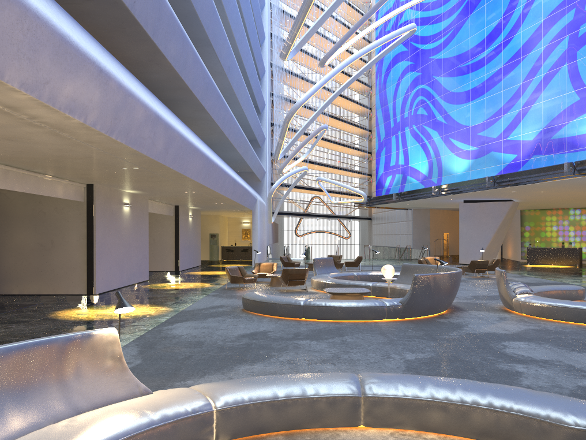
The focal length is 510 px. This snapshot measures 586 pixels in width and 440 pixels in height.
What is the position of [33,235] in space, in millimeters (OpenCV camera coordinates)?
(-8078, 496, 15867)

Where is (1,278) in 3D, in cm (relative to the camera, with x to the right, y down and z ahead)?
(-907, 182, 1584)

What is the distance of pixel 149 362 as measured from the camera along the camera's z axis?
722cm

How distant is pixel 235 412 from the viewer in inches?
170

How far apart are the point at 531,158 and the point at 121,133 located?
21531 mm

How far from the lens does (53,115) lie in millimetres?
7060

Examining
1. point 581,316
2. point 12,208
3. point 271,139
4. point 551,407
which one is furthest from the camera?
point 271,139

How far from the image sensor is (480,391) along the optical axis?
4.46 m

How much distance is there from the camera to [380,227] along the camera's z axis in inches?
2209

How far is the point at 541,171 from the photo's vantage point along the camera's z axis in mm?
21999

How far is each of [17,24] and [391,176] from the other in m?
35.0

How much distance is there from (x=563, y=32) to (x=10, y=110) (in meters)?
23.7

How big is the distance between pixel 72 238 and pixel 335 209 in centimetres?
3931

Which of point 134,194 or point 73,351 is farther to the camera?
point 134,194

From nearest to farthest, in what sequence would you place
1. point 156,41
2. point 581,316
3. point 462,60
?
1. point 581,316
2. point 156,41
3. point 462,60

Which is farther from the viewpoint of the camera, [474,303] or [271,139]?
[271,139]

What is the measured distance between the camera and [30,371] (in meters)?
3.83

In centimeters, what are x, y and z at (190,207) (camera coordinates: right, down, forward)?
(-579, -70, 2893)

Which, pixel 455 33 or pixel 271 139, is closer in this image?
pixel 455 33

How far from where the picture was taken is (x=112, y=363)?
4369 millimetres

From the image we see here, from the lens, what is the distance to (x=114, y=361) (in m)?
4.39

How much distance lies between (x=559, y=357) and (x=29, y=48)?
808 centimetres

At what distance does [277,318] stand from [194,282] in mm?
9842
